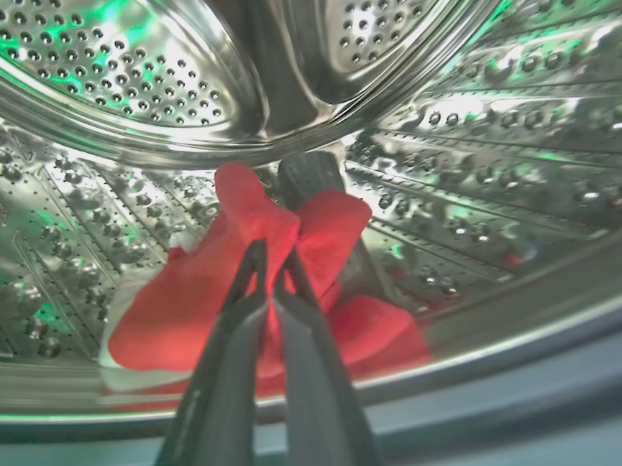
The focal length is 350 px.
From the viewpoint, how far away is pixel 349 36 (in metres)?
0.34

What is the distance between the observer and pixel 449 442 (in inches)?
5.78

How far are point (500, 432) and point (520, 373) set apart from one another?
0.98 inches

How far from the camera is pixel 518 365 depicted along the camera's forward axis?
0.497 feet

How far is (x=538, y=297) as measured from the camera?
16.7 centimetres

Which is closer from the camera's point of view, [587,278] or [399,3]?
[587,278]

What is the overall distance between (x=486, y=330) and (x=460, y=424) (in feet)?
0.14

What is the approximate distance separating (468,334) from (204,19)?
322 millimetres

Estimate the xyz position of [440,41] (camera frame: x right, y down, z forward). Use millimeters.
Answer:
(123, -184, 344)

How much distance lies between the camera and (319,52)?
1.120ft

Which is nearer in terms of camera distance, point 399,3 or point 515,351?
point 515,351

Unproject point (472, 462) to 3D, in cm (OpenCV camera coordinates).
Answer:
(6.2, 8.8, 14.0)

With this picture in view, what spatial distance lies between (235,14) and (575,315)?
1.066 feet

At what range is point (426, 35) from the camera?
344 millimetres

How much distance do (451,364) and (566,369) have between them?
4.2cm

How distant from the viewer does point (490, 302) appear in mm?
181

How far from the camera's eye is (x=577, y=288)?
157 millimetres

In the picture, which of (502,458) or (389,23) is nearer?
(502,458)

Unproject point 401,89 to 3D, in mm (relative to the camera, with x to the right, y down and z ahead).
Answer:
(91, -146, 364)

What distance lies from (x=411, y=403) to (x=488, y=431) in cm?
3.0

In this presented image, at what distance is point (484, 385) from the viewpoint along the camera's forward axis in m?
0.15
